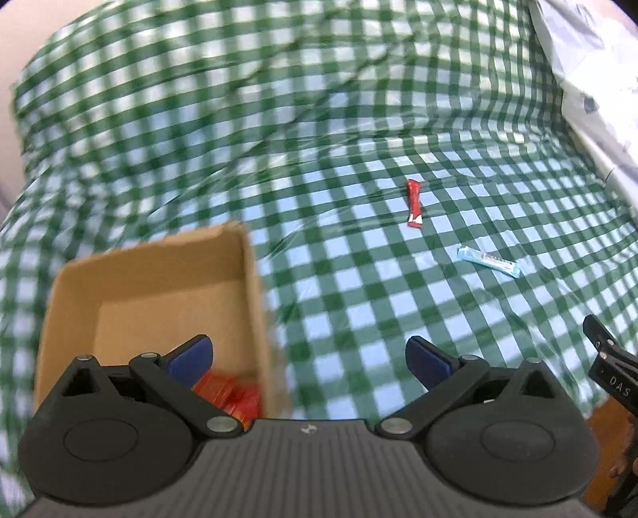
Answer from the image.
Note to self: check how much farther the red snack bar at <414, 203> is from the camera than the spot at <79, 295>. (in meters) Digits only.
0.139
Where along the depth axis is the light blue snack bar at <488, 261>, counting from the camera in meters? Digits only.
0.405
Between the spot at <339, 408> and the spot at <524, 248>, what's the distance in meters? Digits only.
0.399
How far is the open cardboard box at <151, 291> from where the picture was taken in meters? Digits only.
0.381
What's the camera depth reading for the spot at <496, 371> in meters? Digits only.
0.081
